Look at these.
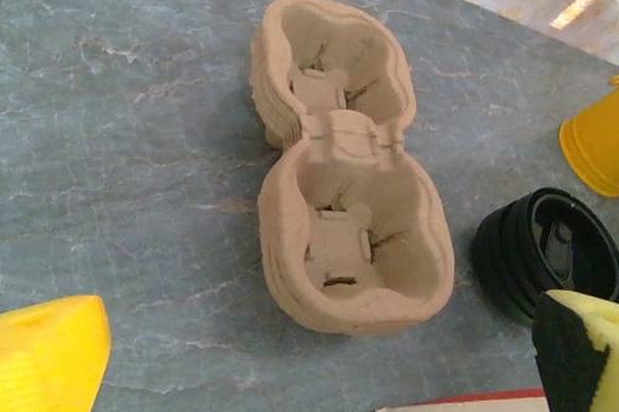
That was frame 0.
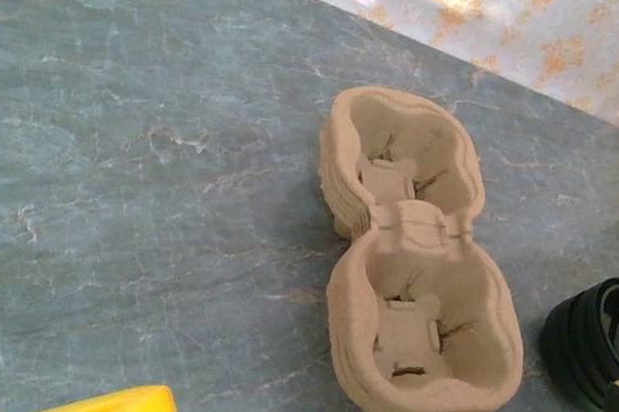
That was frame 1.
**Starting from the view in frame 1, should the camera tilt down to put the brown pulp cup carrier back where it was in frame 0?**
Yes

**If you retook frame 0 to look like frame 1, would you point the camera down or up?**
Up

